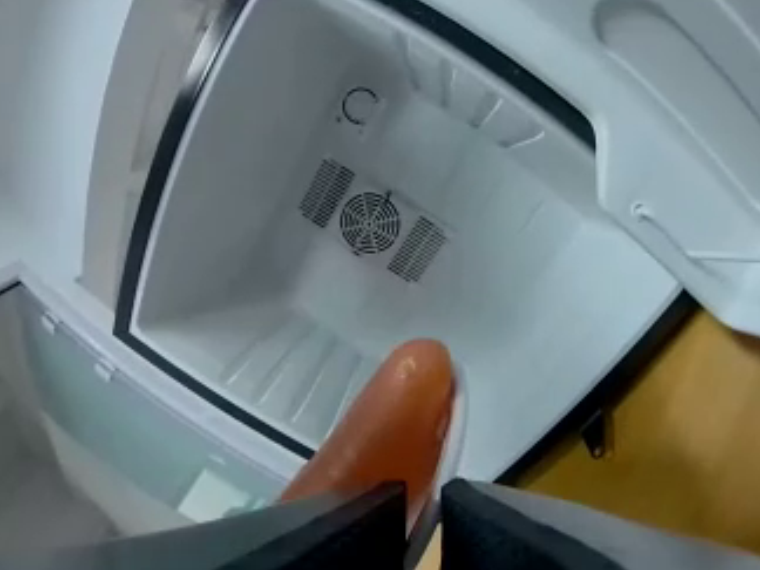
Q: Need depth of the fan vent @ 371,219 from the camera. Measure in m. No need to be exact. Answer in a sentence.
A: The range from the camera to the fan vent @ 371,219 is 0.46 metres.
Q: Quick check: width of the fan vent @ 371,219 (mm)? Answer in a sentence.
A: In reality, the fan vent @ 371,219 is 80 millimetres wide.
